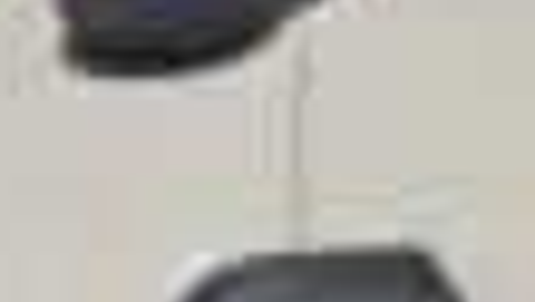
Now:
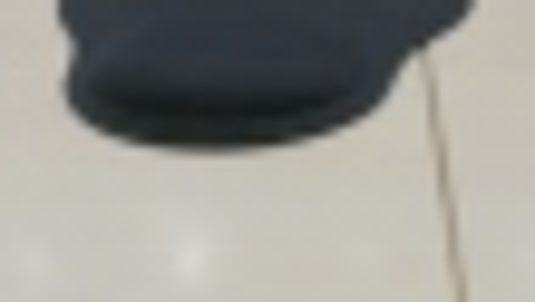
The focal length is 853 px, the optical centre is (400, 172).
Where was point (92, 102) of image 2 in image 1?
[74, 54]
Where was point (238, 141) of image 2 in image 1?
[171, 71]
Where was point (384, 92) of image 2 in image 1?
[268, 37]
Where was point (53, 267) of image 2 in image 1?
[51, 147]
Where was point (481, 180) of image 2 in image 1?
[324, 83]
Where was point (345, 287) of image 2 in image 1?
[228, 144]
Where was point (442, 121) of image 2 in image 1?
[307, 52]
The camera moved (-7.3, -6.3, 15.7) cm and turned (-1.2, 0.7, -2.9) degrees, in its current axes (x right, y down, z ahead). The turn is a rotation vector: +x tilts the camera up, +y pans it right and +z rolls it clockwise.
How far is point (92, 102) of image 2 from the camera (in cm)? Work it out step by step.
Same point in image 1: (74, 54)
Lens distortion: too large to triangulate
Depth ≈ 33.5 cm
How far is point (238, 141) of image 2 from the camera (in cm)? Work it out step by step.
Same point in image 1: (171, 71)
Lens distortion: too large to triangulate
Depth ≈ 32.0 cm
